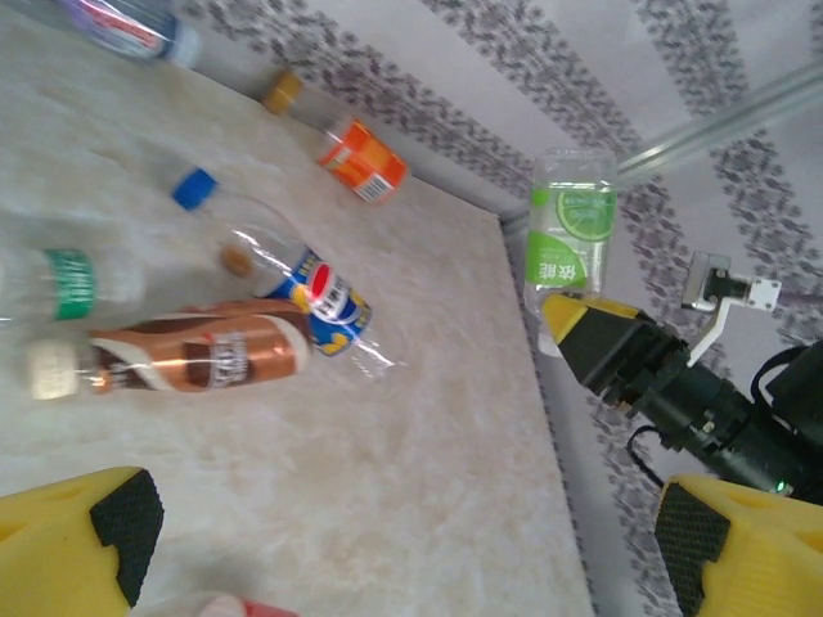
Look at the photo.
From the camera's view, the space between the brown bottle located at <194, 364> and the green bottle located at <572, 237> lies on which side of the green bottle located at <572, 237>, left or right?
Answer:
Left.
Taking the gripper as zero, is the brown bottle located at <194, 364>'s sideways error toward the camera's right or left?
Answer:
Left.
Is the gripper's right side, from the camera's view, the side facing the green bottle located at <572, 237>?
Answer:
Yes.
